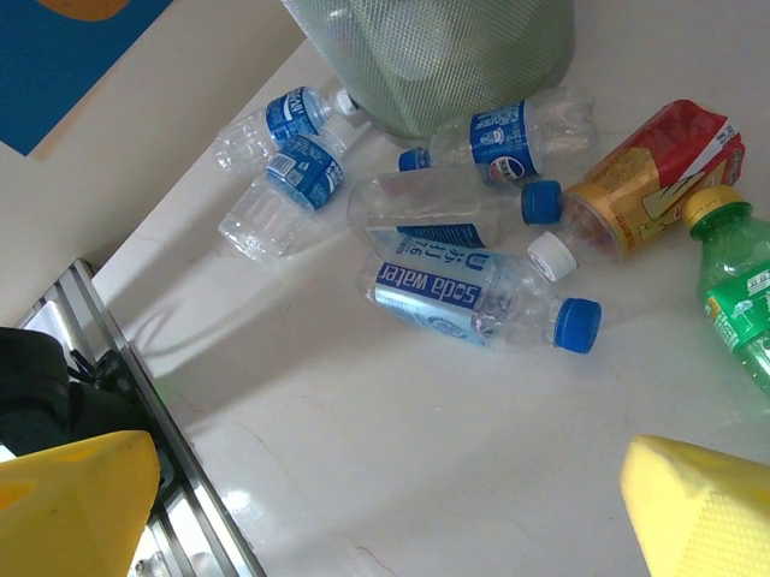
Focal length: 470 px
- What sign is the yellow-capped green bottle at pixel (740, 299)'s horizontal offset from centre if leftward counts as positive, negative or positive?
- Negative.
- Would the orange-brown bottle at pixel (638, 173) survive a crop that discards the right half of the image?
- No.
